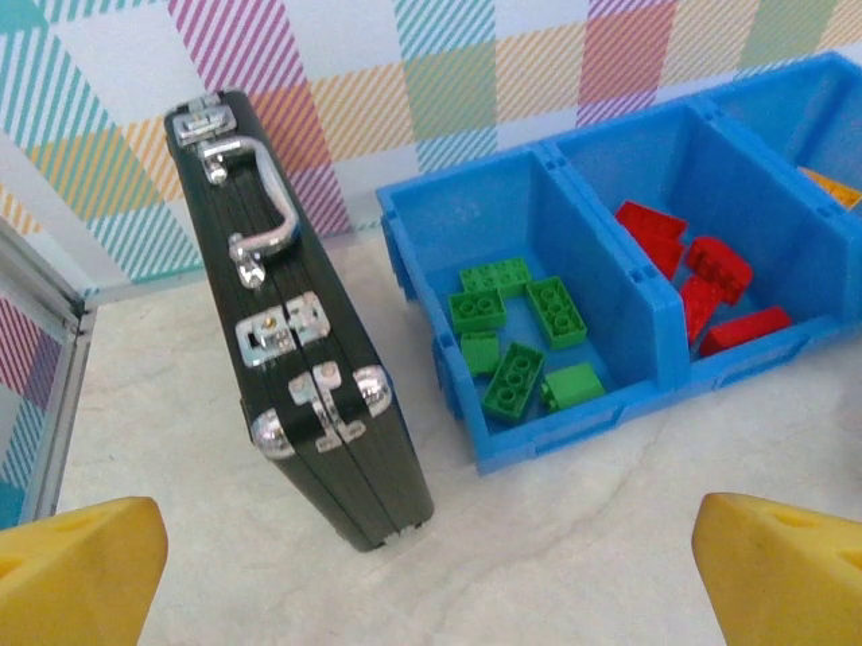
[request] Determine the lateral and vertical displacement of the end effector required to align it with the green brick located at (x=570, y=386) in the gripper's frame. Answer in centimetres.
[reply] right by 11.4 centimeters, down by 15.1 centimeters
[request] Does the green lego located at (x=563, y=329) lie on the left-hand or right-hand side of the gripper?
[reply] right
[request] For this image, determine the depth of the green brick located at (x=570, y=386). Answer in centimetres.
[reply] about 41.0 centimeters
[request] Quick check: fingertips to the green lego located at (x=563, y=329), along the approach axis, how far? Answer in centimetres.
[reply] about 33.8 centimeters
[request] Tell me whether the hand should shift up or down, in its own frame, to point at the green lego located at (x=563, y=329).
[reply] down
